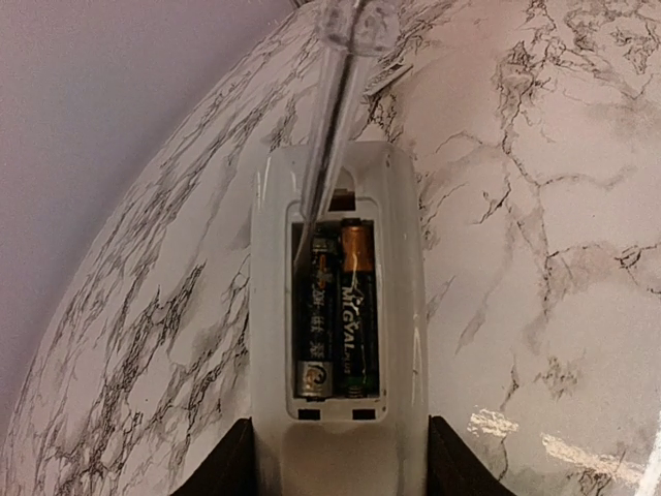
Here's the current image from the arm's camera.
less depth (the point at x=201, y=192 vs the point at x=583, y=295):
The point at x=583, y=295.
camera range to the point at x=282, y=187:
96 mm.
straight-line distance the point at x=438, y=304 to the point at x=583, y=295:
64 mm.
depth order the point at x=49, y=165 vs the point at x=438, y=304 - farther:
The point at x=49, y=165.
estimated depth of the point at x=599, y=73:
164 mm.
